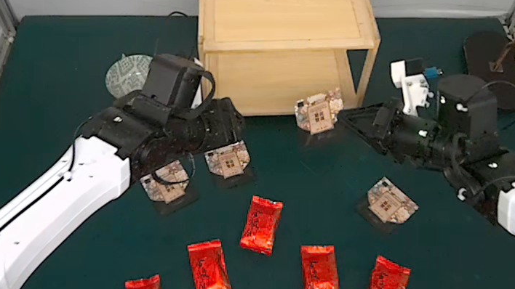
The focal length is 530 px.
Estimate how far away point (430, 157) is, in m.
0.705
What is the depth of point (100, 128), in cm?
58.0
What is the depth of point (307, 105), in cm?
84.7
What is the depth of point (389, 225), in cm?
91.9
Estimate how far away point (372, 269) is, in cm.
85.5
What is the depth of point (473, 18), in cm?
127.2
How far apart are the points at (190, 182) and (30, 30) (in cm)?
56.4
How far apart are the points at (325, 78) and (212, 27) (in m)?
0.302
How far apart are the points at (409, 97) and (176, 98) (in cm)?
33.6
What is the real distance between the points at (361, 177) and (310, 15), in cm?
31.6
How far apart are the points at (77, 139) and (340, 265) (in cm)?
50.4
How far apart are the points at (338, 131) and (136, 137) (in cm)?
34.7
